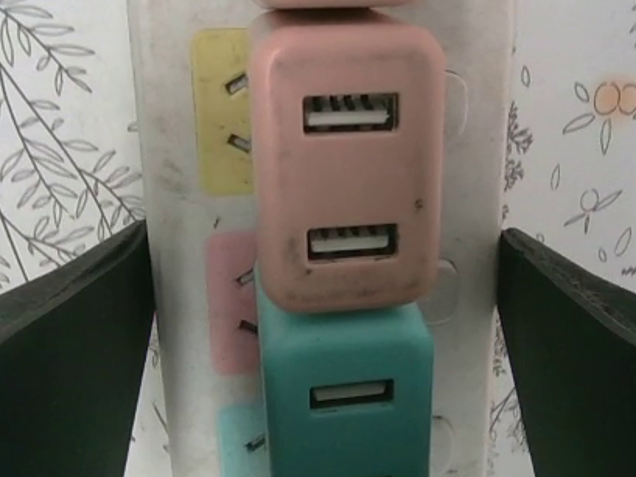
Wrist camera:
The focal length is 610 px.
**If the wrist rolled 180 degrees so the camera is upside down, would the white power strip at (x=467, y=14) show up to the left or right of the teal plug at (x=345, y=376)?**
Left

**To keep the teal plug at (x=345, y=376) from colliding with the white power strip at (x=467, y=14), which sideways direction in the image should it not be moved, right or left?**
Right

